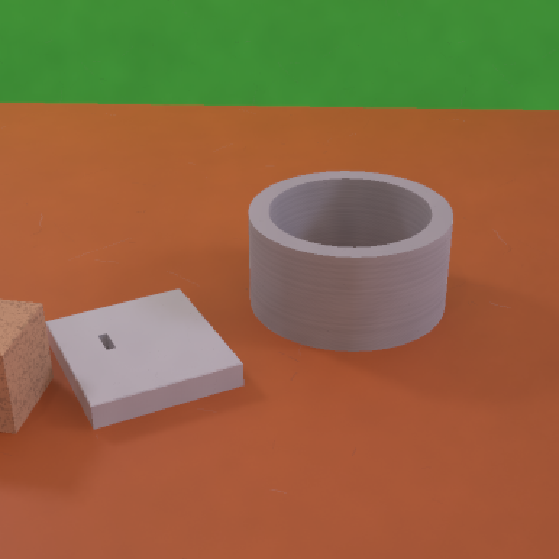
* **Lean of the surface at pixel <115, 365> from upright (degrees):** 90°
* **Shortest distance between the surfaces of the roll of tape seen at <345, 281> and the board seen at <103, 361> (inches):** 1.2in
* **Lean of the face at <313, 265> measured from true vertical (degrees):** 0°
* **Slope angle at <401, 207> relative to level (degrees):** 90°
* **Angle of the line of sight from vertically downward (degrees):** 61°
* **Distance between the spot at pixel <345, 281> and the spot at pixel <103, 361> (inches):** 4.3in
